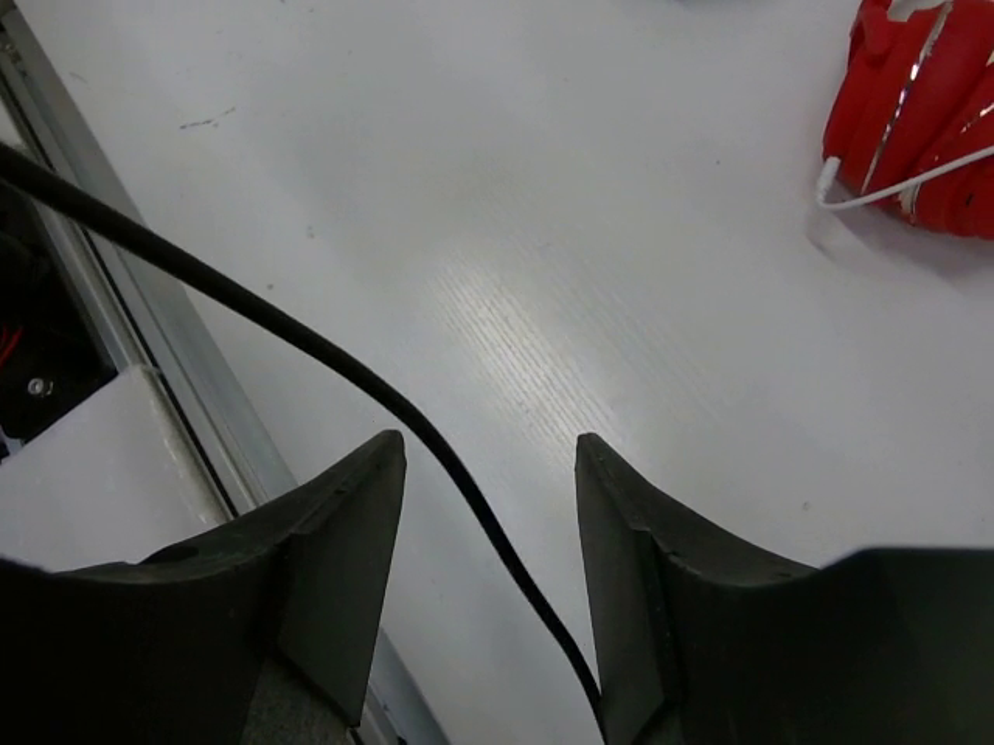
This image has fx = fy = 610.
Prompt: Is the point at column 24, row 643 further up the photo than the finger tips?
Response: No.

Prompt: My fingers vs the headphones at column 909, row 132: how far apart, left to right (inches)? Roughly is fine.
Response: Probably 7 in to the right.

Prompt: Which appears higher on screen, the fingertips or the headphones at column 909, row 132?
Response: In the image, the headphones at column 909, row 132 appears higher than the fingertips.

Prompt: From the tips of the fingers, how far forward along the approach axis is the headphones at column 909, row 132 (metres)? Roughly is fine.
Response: It's 0.16 m.

